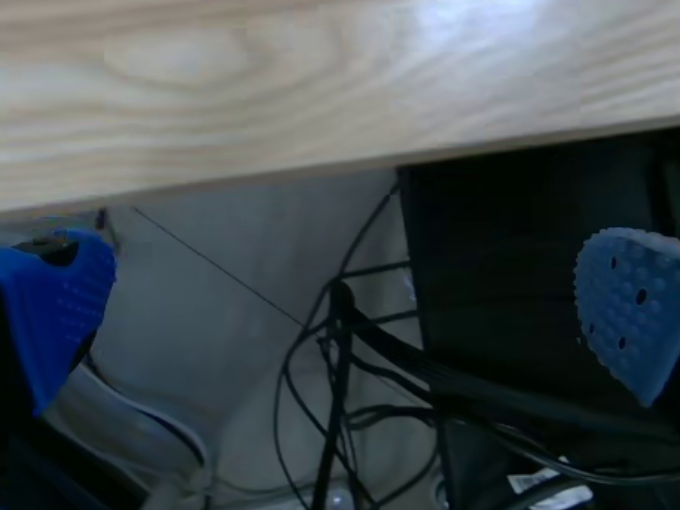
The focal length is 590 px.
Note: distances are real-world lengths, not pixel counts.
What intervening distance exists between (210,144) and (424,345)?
25.5 centimetres

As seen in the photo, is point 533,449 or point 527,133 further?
point 533,449

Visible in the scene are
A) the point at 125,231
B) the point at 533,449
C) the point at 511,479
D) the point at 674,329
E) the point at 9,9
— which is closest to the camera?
the point at 674,329

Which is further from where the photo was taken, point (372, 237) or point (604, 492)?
point (372, 237)

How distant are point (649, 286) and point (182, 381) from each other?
0.790 metres

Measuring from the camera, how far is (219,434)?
817 millimetres

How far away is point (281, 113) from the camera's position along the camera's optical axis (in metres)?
0.131

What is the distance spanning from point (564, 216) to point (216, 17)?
0.287m

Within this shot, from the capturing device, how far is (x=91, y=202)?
0.131m

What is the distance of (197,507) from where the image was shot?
0.802 metres

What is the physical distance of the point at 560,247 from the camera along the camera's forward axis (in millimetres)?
362

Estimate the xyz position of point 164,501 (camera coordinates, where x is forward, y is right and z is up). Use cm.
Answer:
(72.2, -21.9, -30.7)

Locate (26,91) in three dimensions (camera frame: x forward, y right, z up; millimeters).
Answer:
(126, -71, 37)

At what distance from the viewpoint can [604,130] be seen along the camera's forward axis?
0.144 m

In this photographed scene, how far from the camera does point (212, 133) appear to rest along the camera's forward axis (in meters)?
0.130

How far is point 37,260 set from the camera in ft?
0.287

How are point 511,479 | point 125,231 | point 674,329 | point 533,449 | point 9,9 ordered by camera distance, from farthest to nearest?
point 125,231 → point 511,479 → point 533,449 → point 9,9 → point 674,329

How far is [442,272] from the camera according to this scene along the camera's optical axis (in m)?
0.359

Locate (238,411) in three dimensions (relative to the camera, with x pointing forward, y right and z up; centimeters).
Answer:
(82.0, -14.3, -21.8)

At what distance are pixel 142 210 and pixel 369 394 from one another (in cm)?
41.7

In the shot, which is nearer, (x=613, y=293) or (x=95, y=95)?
(x=613, y=293)

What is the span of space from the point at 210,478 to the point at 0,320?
798mm

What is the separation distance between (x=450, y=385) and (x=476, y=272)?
0.226ft
